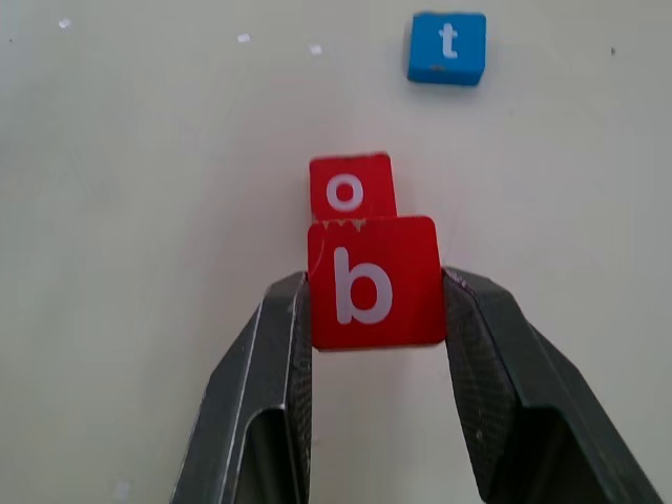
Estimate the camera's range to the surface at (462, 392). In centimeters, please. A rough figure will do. 8 cm.
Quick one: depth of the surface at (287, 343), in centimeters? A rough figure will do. 7 cm.
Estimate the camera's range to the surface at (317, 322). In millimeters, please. 98 mm.
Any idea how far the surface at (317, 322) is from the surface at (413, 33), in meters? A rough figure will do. 0.14 m.
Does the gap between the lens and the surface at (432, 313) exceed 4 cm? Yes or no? Yes.
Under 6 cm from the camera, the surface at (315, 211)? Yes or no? No.
